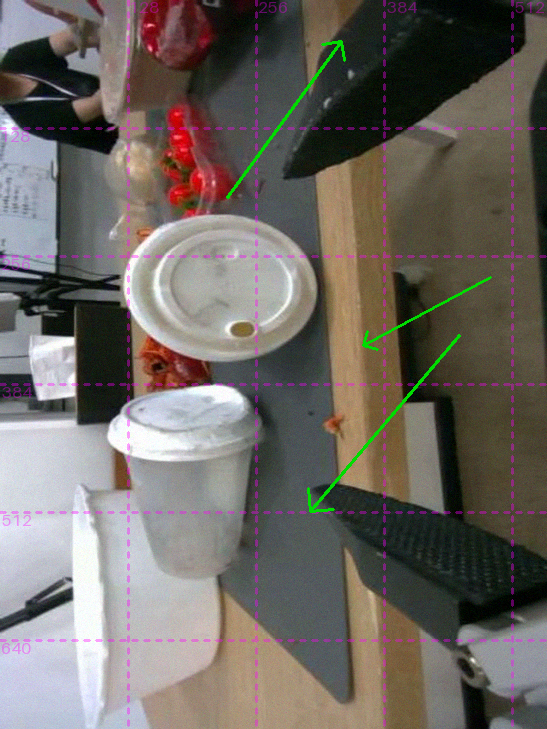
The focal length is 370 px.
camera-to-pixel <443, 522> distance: 0.097 meters
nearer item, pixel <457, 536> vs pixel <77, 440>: pixel <457, 536>
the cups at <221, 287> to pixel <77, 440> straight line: 0.621 meters
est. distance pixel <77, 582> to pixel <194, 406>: 0.373 meters
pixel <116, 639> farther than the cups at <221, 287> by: 0.105 meters
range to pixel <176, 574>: 0.309 meters
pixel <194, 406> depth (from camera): 0.288 meters
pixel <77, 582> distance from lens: 0.500 meters
